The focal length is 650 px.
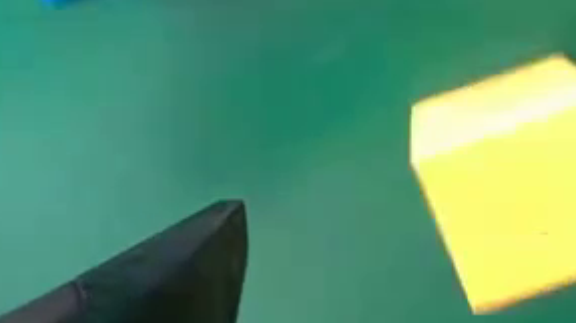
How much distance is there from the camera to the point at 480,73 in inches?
4.91

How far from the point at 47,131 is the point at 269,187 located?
0.047 metres

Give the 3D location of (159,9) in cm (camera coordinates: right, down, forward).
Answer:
(-2.5, -3.0, 13.1)

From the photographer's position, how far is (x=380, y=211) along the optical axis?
0.453 ft

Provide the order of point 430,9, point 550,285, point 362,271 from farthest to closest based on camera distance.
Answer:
point 362,271 → point 430,9 → point 550,285

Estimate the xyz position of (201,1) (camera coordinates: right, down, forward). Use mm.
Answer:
(-16, -31, 129)

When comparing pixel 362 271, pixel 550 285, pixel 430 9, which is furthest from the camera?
pixel 362 271

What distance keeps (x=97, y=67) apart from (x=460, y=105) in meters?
0.073

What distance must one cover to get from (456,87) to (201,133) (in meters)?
0.053

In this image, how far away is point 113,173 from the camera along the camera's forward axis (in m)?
0.145

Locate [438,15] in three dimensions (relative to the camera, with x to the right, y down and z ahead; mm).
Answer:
(29, -28, 122)

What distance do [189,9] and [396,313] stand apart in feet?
0.259

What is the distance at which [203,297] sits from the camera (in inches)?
3.57

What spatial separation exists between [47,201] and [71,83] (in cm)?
2.7

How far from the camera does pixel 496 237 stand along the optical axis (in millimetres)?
97

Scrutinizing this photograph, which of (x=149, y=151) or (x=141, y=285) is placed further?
(x=149, y=151)

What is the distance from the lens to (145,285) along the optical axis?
7.7cm

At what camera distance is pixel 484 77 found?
125 millimetres

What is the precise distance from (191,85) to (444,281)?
68 mm

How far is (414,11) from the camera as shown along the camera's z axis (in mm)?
123

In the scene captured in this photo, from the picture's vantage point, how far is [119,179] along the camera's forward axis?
0.476 ft

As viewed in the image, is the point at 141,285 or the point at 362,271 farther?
the point at 362,271

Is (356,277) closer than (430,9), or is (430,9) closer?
(430,9)
